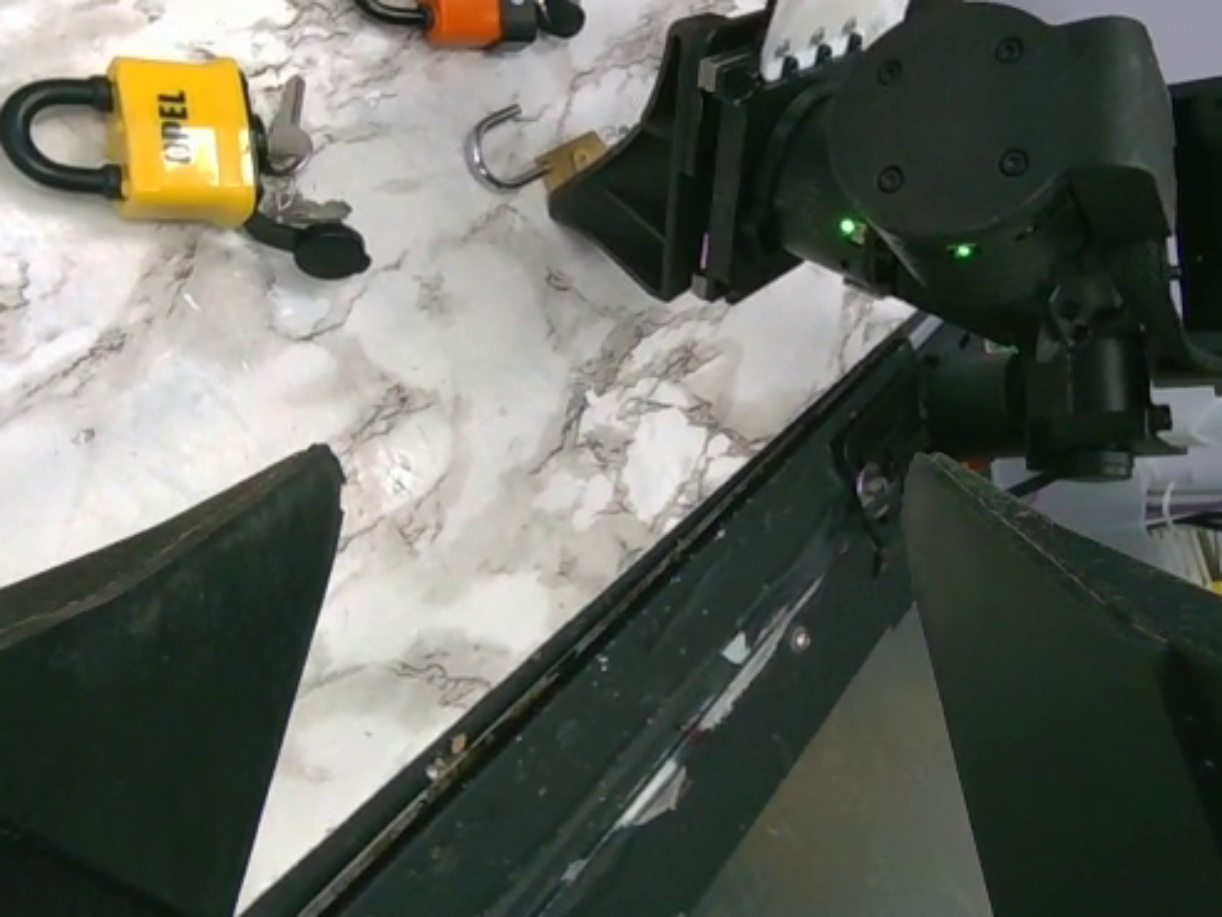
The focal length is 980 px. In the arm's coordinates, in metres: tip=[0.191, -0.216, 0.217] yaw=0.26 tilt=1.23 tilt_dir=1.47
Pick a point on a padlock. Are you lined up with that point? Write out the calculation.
Padlock: pixel (190, 150)
Where the gripper would land if lowered straight down: (172, 517)
Offset right in the image ~ -0.015 m
Offset up in the image ~ 0.103 m
Image right, in the arm's axes = (cos(yaw), sin(yaw)) = (cos(0.26), sin(0.26)) = (0.966, 0.257)
Image up, in the arm's axes = (-sin(yaw), cos(yaw)) = (-0.257, 0.966)
Move = offset right * image right + offset up * image up = -0.015 * (0.966, 0.257) + 0.103 * (-0.257, 0.966) = (-0.041, 0.096) m
Target = tip + move = (0.191, -0.216) + (-0.041, 0.096) = (0.150, -0.120) m
Length of the move = sqrt((-0.041)**2 + 0.096**2) = 0.104 m
Lined up (within 0.02 m)? 0.104 >= 0.02, so no
